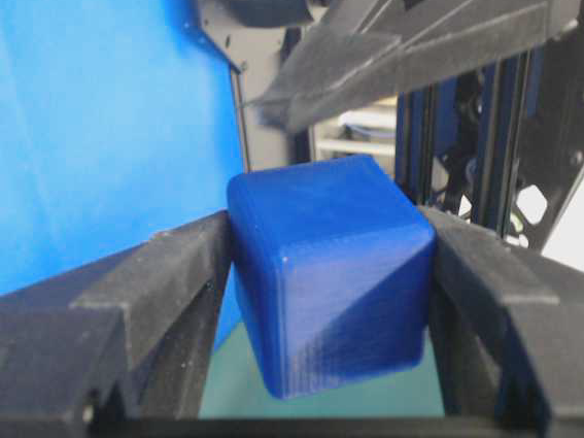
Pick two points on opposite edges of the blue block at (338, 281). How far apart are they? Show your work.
Physical size ≈ 5.4 cm
Endpoints: (318, 162), (355, 380)
Size in pixels = √((355 - 318)² + (380 - 162)²) = 221 px
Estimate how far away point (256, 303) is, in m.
0.143
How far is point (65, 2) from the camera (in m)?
0.412
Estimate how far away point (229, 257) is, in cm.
15.7
